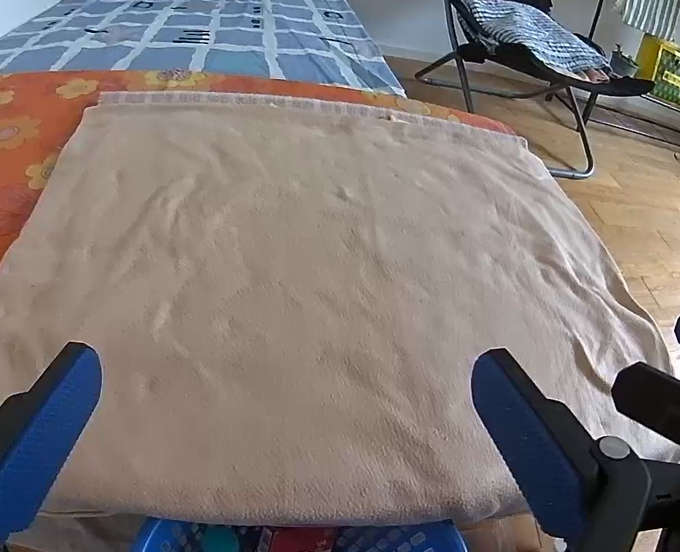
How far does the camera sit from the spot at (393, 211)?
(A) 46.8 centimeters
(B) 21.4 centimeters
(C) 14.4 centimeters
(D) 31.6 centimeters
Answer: A
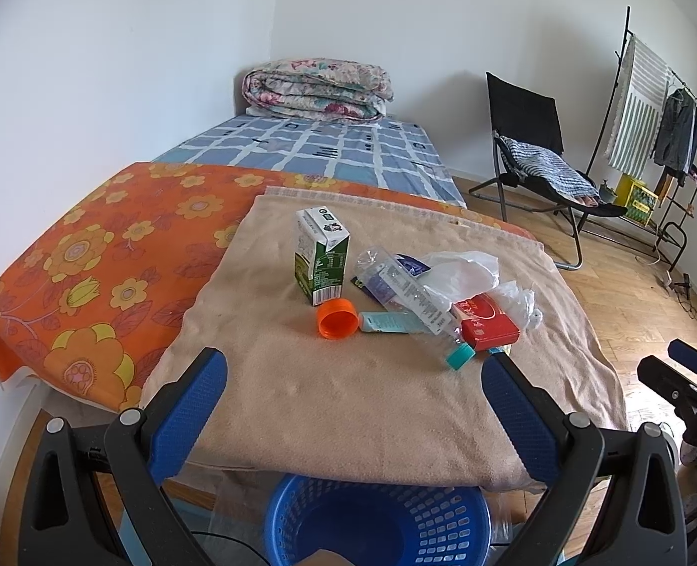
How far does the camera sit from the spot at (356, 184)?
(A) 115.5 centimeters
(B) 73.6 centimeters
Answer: B
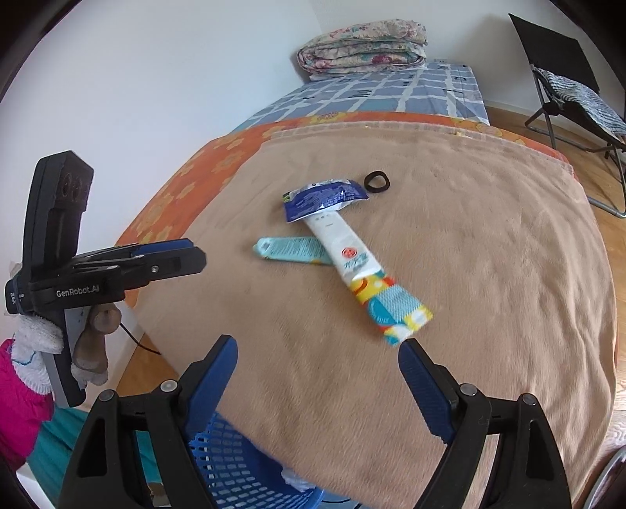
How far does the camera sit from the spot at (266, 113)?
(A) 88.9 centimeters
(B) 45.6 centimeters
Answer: A
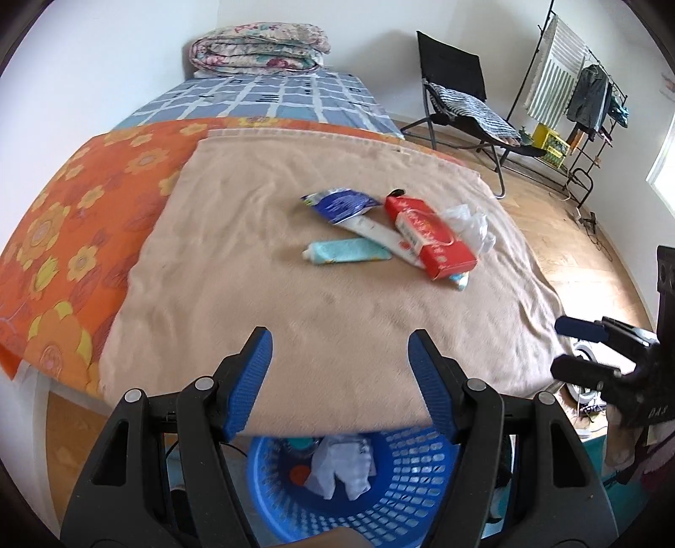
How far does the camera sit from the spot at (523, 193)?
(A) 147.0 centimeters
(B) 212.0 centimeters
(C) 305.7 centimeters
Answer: A
